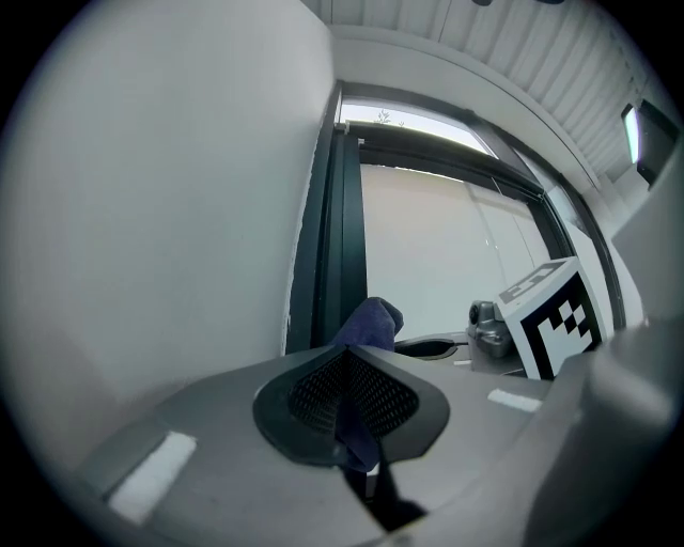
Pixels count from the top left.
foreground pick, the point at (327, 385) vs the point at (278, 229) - the point at (327, 385)
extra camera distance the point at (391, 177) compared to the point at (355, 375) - 305 millimetres
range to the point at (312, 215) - 229 millimetres
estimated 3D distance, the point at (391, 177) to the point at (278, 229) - 374 millimetres
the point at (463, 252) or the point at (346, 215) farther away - the point at (463, 252)
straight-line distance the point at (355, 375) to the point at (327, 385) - 20 millimetres
